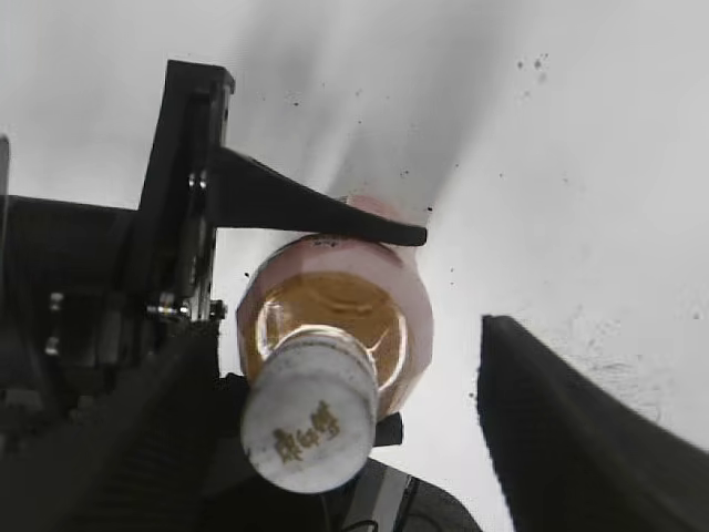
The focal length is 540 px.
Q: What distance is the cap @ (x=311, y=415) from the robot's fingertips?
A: 1.5 cm
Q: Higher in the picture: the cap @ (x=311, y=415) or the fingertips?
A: the fingertips
